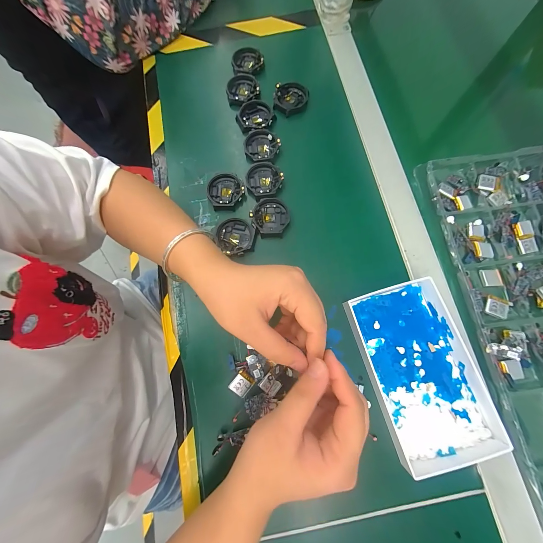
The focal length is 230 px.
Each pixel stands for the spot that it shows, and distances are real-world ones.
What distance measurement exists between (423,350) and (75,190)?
1.306ft

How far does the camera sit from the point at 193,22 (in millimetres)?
390

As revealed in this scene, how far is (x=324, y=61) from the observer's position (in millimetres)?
383

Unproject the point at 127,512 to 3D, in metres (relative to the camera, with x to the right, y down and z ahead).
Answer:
(-0.205, 0.344, 0.332)

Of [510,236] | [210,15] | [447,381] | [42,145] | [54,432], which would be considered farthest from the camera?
[210,15]

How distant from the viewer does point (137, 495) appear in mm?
328

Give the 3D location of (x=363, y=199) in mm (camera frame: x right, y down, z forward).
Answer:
(128, -99, 323)

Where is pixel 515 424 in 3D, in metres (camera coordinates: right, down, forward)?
(0.248, 0.156, 0.237)

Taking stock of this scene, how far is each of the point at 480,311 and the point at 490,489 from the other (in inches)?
7.06

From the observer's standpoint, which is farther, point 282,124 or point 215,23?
point 215,23

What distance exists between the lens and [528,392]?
0.25 meters

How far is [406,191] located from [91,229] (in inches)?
15.38

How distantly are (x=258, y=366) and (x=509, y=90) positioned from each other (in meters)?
0.83

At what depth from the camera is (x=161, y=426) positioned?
34.1 cm

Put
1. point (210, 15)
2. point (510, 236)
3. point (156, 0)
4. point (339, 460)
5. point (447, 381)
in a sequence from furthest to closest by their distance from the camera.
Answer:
point (210, 15) → point (156, 0) → point (510, 236) → point (447, 381) → point (339, 460)

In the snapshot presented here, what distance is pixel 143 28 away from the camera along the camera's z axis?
350 mm

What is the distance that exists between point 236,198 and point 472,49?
0.98 metres

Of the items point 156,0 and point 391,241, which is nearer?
point 391,241

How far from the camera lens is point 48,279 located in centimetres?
19.0

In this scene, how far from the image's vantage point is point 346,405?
16.0 cm

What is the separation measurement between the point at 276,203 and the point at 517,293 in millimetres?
310

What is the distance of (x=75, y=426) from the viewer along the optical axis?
8.10 inches

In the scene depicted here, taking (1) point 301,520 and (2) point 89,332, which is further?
(1) point 301,520
